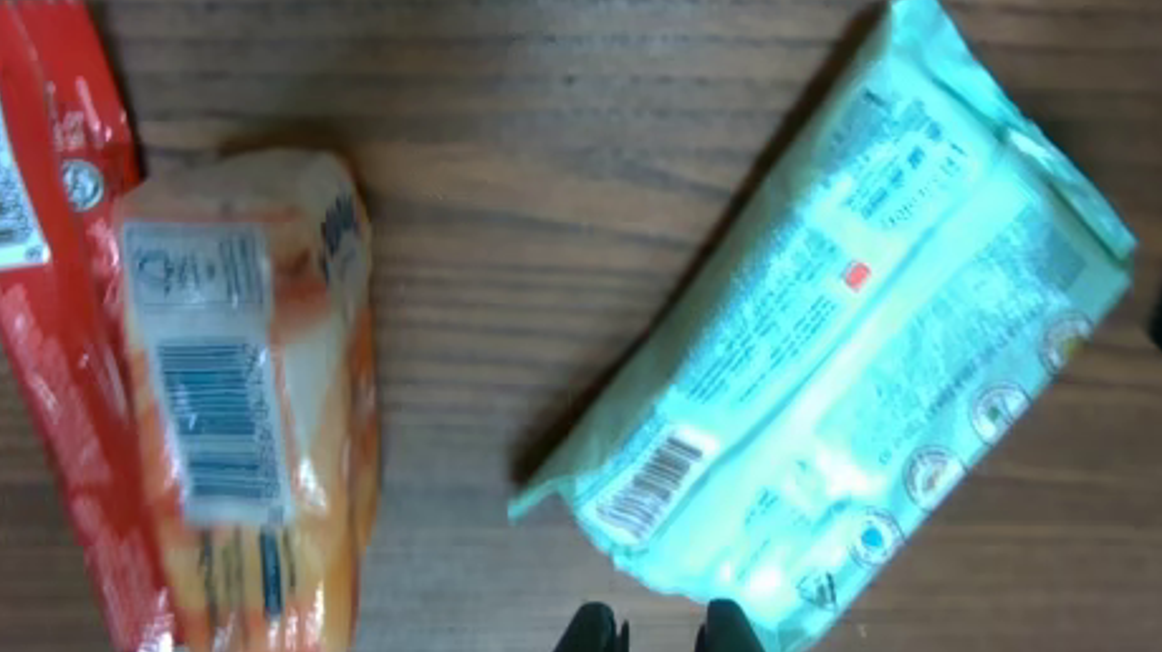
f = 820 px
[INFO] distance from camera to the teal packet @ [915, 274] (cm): 16
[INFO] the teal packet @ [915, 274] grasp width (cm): 7
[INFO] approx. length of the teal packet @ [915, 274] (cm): 12
